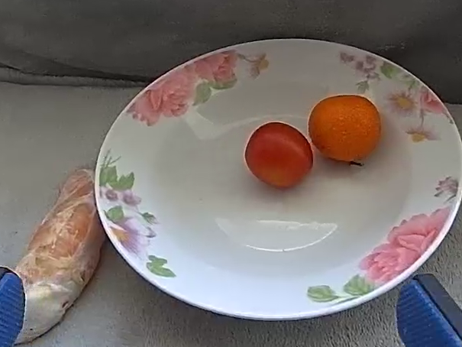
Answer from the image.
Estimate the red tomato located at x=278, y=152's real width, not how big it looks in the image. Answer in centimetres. About 3.2 cm
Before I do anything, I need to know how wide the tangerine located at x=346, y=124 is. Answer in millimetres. About 37 mm
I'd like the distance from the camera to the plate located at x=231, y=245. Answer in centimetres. About 21.2 cm
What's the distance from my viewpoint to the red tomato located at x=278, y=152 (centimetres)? About 22.0 cm
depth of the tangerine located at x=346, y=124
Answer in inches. About 8.7 in
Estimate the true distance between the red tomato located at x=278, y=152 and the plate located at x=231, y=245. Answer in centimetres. About 4.8 cm
